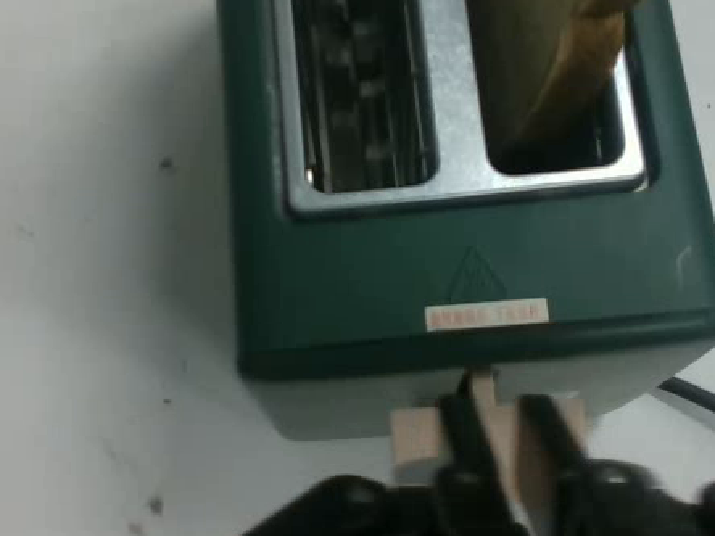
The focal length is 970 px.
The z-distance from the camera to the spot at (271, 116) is 26.0 cm.
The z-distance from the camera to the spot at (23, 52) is 44.8 cm.
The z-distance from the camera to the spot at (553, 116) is 28.1 cm.
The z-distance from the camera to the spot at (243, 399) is 39.7 cm.
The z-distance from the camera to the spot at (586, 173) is 25.3 cm.
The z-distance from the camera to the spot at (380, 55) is 35.7 cm.
